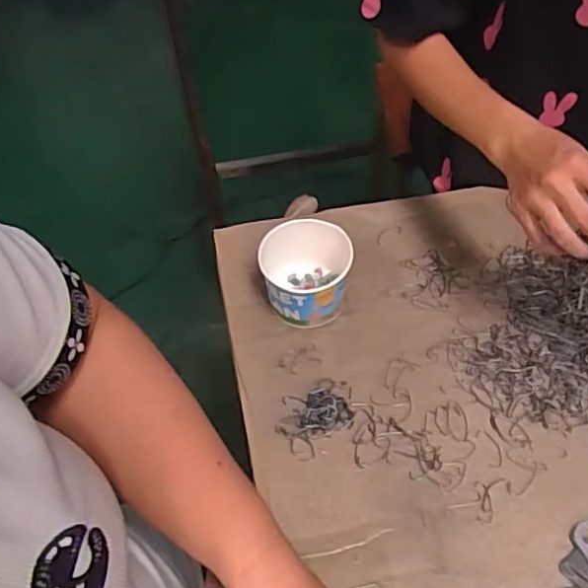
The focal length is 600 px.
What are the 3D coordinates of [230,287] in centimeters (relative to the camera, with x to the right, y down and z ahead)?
(-6.9, -0.8, 67.6)

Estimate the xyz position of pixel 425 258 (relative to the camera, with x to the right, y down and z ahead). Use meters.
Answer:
(0.151, -0.040, 0.676)

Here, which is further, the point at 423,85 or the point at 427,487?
the point at 423,85

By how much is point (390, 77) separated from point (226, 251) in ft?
2.545

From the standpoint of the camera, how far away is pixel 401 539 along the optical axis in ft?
1.625

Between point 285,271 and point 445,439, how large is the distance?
24.4 cm

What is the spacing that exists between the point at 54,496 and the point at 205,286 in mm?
1551

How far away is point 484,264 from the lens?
2.190 ft

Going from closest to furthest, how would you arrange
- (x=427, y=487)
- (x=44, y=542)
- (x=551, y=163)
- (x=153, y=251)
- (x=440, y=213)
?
(x=44, y=542), (x=551, y=163), (x=427, y=487), (x=440, y=213), (x=153, y=251)

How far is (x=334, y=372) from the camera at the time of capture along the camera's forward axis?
59.5cm

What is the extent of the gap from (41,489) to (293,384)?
344 mm

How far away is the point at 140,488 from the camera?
0.345 m

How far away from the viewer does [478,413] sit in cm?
55.9

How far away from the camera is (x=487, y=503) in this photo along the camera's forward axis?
50.8 cm

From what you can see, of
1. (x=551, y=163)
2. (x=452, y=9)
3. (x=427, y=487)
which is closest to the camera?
(x=551, y=163)

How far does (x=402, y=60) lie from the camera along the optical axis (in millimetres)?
606

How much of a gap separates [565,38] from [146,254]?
143.7 centimetres

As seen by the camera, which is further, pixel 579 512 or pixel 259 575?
pixel 579 512

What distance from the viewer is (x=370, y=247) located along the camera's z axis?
0.696 meters

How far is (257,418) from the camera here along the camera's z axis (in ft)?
1.860

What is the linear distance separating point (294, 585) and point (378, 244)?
0.460 meters

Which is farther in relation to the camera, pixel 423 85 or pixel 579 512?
pixel 423 85

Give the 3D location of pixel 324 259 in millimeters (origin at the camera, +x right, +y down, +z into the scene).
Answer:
(34, -37, 654)
